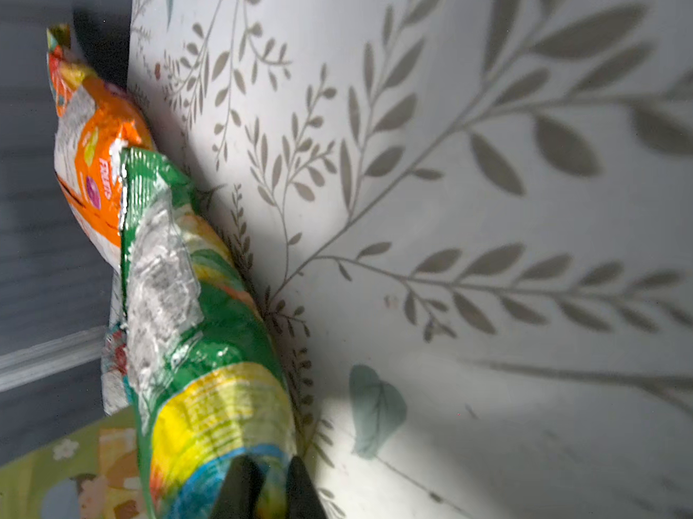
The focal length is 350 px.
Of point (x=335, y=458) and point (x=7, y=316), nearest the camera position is point (x=335, y=458).
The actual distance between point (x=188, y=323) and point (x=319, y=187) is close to 5.3 cm.
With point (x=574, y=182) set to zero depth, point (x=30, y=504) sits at 9.3 cm.
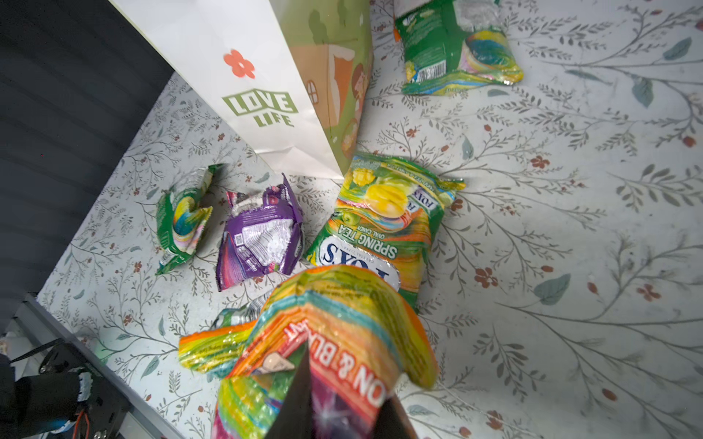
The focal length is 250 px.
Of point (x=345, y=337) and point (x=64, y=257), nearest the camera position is point (x=345, y=337).
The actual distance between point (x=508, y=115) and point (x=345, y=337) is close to 31.7 cm.
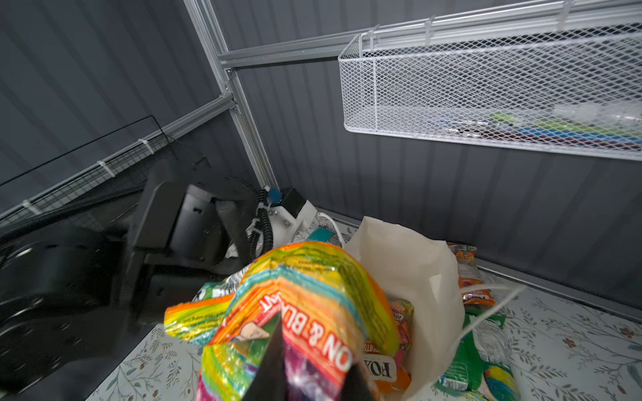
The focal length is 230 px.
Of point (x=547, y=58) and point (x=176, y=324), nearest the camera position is point (x=176, y=324).
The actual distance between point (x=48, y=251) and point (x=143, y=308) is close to 6.7 cm.
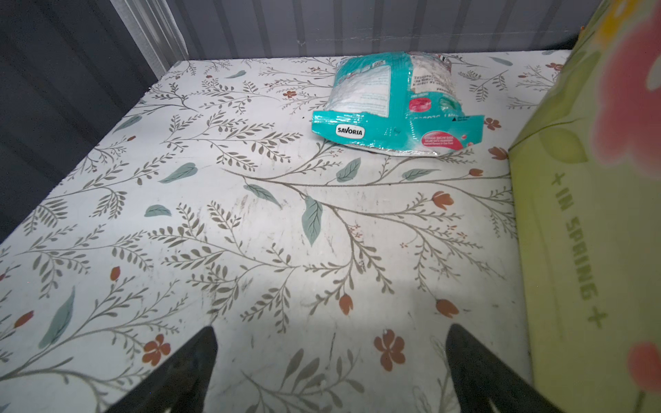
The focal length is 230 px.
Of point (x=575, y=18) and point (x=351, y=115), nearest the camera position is point (x=351, y=115).
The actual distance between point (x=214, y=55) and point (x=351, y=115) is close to 32.6 cm.
